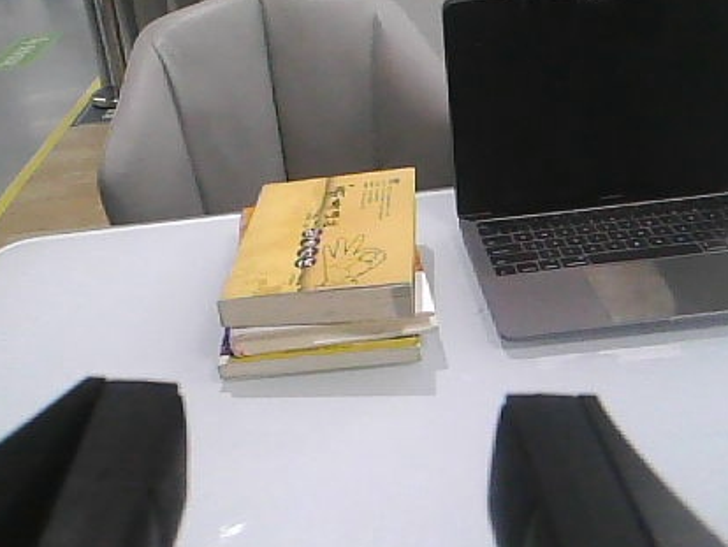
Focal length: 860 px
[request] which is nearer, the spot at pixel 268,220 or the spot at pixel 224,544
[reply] spot at pixel 224,544
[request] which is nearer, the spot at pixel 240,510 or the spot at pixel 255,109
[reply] spot at pixel 240,510
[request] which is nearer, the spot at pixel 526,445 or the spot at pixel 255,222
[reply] spot at pixel 526,445
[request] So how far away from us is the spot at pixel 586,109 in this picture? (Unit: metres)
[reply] 0.801
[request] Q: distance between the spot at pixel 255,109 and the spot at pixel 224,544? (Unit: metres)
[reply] 0.746
